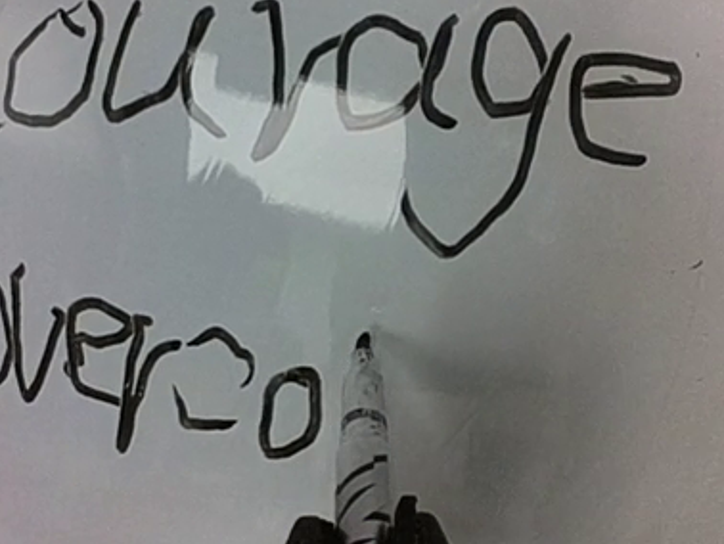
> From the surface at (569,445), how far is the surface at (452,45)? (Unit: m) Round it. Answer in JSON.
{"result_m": 0.10}
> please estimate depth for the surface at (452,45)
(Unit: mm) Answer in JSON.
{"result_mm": 134}
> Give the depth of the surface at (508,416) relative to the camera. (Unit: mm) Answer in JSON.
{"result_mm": 152}
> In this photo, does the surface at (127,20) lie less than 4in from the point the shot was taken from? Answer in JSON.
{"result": false}
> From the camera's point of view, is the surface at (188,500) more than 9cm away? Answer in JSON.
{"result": true}
